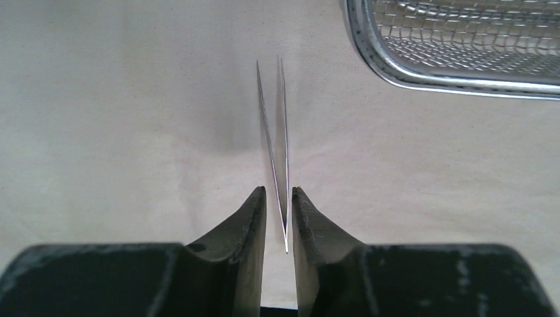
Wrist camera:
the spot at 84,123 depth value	6.5 inches
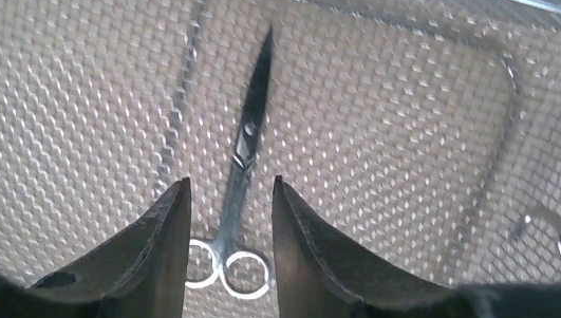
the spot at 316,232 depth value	4.0 inches
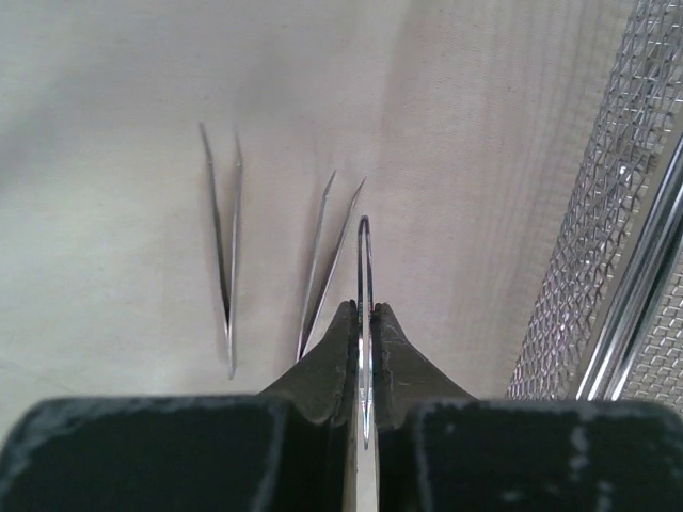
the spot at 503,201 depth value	6.7 inches
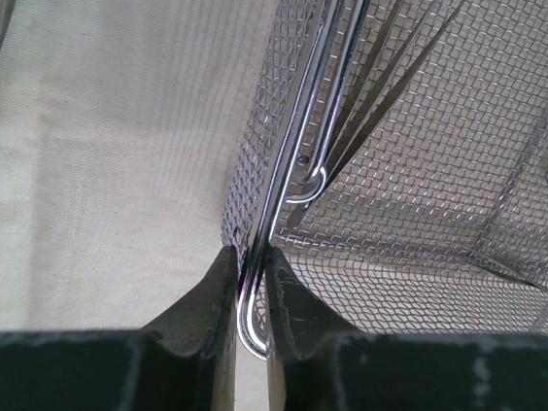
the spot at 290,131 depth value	4.8 inches
